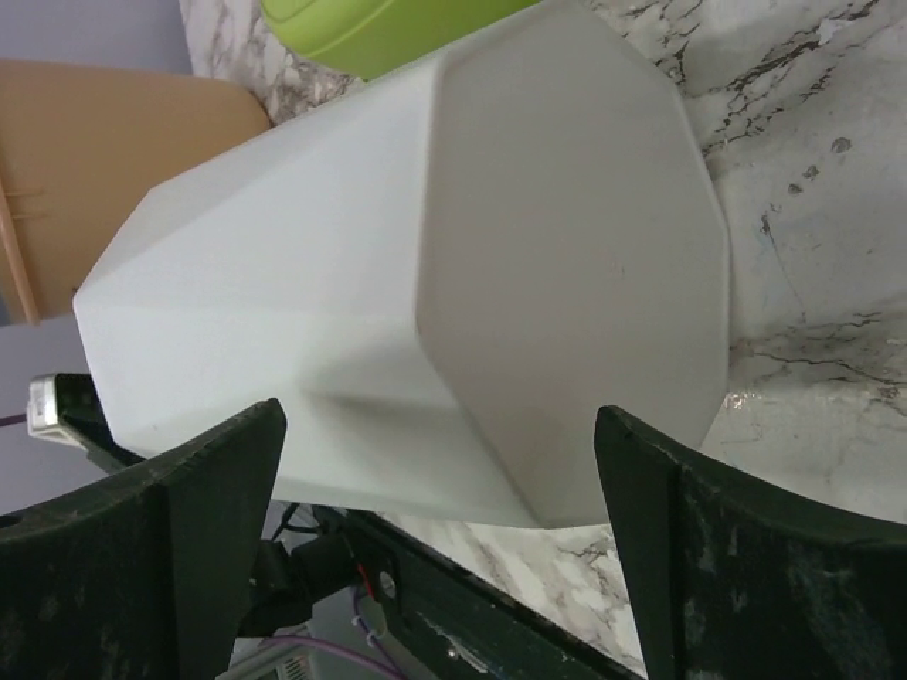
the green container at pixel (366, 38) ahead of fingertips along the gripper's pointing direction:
23.1 cm
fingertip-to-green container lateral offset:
left: 4.2 cm
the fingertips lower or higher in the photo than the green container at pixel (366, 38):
lower
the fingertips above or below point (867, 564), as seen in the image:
above
